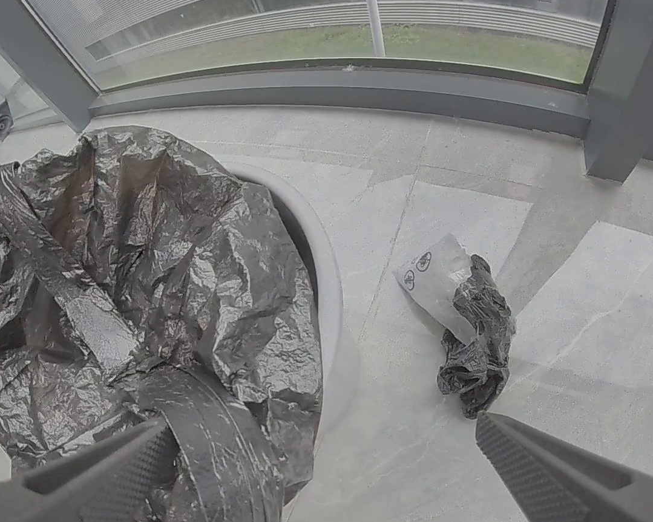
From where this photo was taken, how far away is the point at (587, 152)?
15.4 inches
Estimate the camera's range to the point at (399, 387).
13.6 inches
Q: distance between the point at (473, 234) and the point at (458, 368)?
7.6 inches
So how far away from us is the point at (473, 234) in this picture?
15.5 inches
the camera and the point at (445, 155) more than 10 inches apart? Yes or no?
yes
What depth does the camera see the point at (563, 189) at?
15.2 inches
